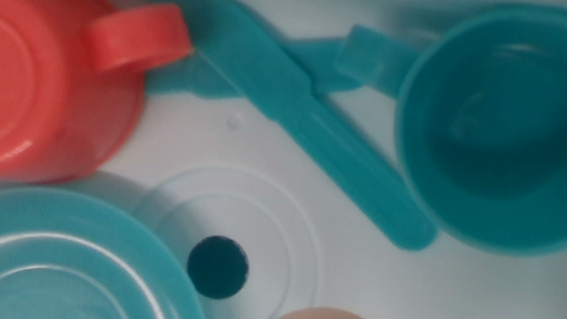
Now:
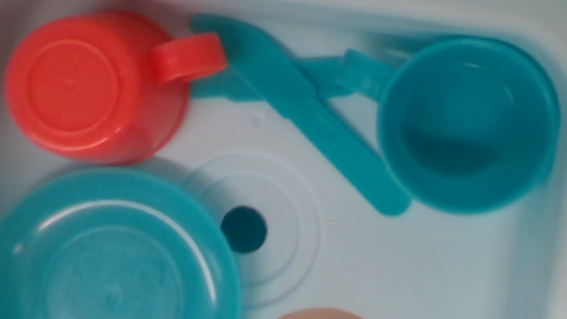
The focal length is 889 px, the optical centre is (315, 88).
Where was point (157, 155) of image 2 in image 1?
[101, 170]
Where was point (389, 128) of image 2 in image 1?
[410, 132]
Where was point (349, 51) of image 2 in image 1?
[357, 28]
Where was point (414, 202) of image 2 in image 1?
[442, 234]
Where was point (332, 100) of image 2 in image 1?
[333, 95]
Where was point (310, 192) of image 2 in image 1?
[305, 218]
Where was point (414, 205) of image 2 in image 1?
[442, 237]
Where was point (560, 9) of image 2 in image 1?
out of view
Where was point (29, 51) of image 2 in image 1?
out of view
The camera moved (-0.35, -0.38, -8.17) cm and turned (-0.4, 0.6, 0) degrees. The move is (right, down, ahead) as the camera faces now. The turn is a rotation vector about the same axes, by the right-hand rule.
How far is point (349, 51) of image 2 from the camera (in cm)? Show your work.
Match in image 1: (357, 28)
Lens distortion: small
Without the rotation = (357, 28) rotated by (0.4, -0.6, 0) degrees = (348, 22)
Disparity in y = 22 − 51 = -29 px
Pixels from centre = 22 − 88 = -66 px
Depth = (focal length × move down − pixels from centre × move ahead) / disparity = (889 × (-0.38) − (-66) × (-8.17)) / (-29) = (-337.82 − 539.22) / (-29) = -877.04 / (-29) = 30.2 cm
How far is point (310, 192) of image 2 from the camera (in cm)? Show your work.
Match in image 1: (305, 218)
Lens distortion: small
Without the rotation = (305, 218) rotated by (0.4, -0.6, 0) degrees = (296, 212)
Disparity in y = 212 − 192 = 20 px
Pixels from centre = 212 − 88 = 124 px
Depth = (focal length × move down − pixels from centre × move ahead) / disparity = (889 × (-0.38) − 124 × (-8.17)) / 20 = (-337.82 − (-1013.08)) / 20 = 675.26 / 20 = 33.8 cm
